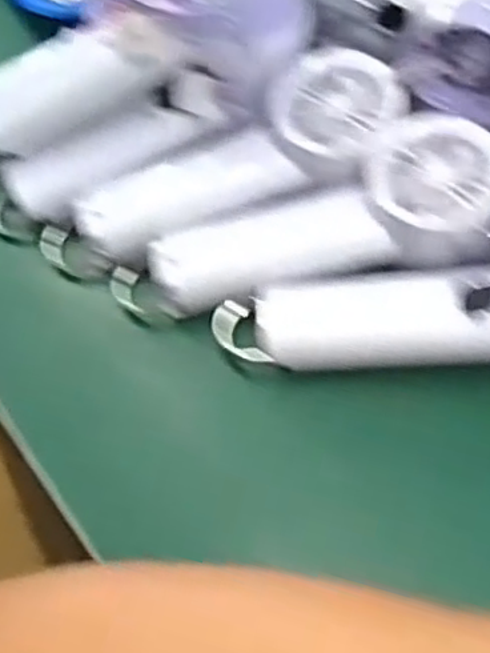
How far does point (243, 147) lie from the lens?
44.4 centimetres

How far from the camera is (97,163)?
448mm

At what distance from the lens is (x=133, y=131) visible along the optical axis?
0.450 metres

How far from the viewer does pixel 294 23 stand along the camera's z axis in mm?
422

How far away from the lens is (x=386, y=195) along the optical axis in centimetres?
39.6

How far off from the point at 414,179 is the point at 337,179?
3.7 cm

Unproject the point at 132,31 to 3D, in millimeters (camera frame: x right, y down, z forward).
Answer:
(-54, -143, 400)

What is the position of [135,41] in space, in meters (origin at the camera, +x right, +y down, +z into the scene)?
(-0.054, -0.139, 0.404)

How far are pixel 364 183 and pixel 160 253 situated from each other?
4.25 inches

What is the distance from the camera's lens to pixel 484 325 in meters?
0.387

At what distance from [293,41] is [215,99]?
5.0 cm

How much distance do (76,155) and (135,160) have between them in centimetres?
3.2

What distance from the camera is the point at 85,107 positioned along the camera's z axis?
1.453 feet

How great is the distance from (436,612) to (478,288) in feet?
0.486

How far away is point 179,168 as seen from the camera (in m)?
0.445

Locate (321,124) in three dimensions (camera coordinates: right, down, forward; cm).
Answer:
(3.9, -10.3, 42.2)

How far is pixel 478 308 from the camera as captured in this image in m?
0.386
